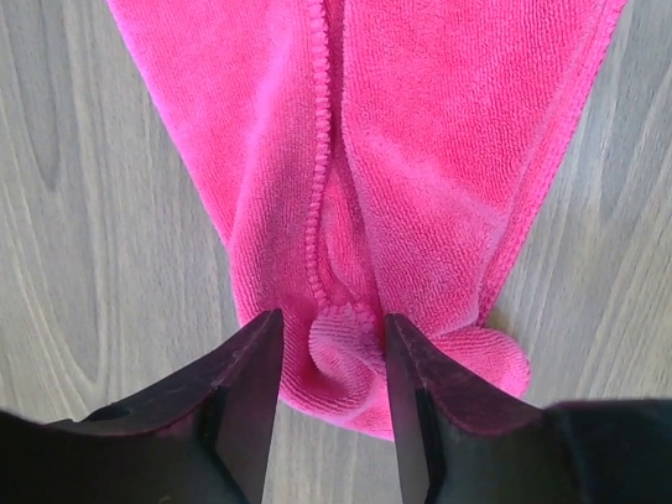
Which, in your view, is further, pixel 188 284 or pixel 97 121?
pixel 188 284

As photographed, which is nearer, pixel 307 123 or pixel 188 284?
pixel 307 123

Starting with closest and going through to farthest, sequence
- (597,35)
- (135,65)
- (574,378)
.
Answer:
1. (597,35)
2. (135,65)
3. (574,378)

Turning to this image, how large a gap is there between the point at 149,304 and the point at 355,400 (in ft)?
0.329

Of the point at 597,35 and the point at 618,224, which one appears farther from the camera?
the point at 618,224

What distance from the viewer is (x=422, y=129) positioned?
0.526 feet

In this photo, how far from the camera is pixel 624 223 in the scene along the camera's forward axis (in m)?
0.175

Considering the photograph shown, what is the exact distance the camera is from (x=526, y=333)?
0.645ft

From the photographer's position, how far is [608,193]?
0.562 ft

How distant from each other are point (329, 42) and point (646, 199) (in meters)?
0.124

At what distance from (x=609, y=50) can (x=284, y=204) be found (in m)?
0.118

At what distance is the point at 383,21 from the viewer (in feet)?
0.496

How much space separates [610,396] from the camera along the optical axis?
20.4 cm

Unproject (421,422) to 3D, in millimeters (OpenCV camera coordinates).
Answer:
(13, 26, 74)

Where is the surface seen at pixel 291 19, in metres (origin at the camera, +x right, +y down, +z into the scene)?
(-0.014, -0.073, 0.153)

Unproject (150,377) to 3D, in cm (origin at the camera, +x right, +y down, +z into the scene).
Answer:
(-8.8, 5.9, 22.9)

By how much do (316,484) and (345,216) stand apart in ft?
0.494

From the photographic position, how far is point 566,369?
20.1cm

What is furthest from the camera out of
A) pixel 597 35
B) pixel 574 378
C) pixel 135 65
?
pixel 574 378

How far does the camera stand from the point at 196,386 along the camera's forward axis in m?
0.087

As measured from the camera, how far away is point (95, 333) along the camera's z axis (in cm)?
22.3

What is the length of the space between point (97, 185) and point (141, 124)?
0.107 ft

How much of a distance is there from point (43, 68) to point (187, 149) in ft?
0.199
